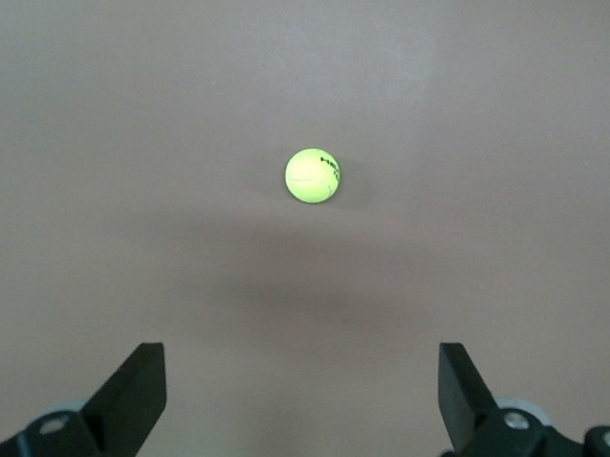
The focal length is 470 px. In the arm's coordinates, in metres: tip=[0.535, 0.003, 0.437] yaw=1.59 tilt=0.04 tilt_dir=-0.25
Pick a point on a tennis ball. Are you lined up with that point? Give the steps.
Tennis ball: at (311, 169)
Going straight down, the gripper lands at: (328, 184)
Gap right in the picture ≈ -0.020 m
Gap up in the picture ≈ 0.017 m
Picture right, in the arm's axes = (cos(yaw), sin(yaw)) = (cos(1.59), sin(1.59)) = (-0.019, 1.000)
Picture up, in the arm's axes = (-sin(yaw), cos(yaw)) = (-1.000, -0.019)
Move = gap right * picture right + gap up * picture up = -0.020 * (-0.019, 1.000) + 0.017 * (-1.000, -0.019) = (-0.017, -0.020) m
New position = tip + move = (0.535, 0.003) + (-0.017, -0.020) = (0.518, -0.017) m
Length of the move = sqrt((-0.017)^2 + (-0.020)^2) = 0.026 m
Lined up (within 0.02 m)? 0.026 >= 0.02, so no
